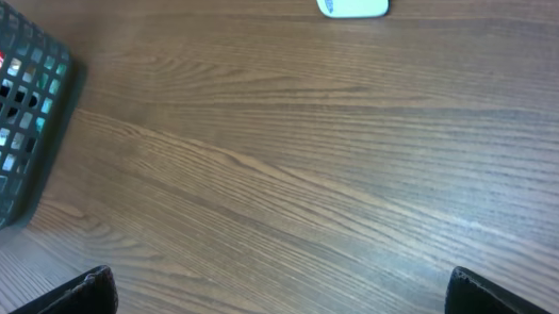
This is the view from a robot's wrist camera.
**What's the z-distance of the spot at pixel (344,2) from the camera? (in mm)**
Its depth is about 426 millimetres.

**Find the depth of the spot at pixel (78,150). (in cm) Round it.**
61 centimetres, roughly.

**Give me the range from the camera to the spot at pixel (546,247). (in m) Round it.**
Estimated at 0.30 metres.

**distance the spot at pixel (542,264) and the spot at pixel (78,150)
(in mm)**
Around 672 millimetres, point to point.

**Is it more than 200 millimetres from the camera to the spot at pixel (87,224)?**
Yes

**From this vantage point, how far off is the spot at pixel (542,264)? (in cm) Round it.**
Estimated at 30 centimetres.

